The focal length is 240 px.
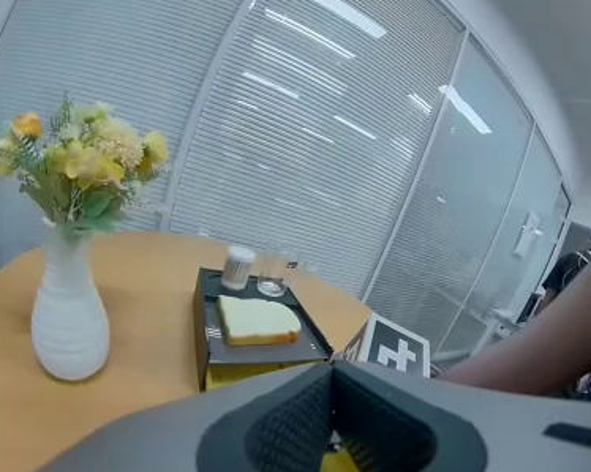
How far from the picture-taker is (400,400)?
63 millimetres

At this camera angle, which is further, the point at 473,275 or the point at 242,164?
the point at 473,275

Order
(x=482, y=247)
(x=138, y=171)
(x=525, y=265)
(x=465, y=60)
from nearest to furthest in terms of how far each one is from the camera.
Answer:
(x=138, y=171), (x=465, y=60), (x=482, y=247), (x=525, y=265)

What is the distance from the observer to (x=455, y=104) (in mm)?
1126

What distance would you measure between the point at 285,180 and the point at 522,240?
7.844 ft

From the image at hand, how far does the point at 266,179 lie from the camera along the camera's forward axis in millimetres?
1018

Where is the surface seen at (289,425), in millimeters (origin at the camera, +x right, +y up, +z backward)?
(-3, -64, -68)

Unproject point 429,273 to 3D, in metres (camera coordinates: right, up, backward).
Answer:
(0.907, -0.262, -1.462)

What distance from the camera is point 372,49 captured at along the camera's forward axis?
933 mm

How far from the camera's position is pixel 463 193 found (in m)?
1.337

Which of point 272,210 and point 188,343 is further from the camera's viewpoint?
point 272,210

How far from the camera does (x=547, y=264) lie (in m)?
2.148

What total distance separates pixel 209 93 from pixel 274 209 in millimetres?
551

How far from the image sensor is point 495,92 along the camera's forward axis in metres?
1.169

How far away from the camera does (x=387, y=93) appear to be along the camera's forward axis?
1.021 m

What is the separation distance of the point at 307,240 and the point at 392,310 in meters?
0.825

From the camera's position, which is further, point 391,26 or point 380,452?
point 391,26

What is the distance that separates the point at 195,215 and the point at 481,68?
190.7 cm

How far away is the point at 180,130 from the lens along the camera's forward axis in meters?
0.874

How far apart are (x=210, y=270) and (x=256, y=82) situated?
79.7 cm

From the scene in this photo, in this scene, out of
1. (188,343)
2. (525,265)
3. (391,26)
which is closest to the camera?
(188,343)

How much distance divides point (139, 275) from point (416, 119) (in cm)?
136.2

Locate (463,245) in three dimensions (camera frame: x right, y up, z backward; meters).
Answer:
(1.220, -0.068, -1.484)
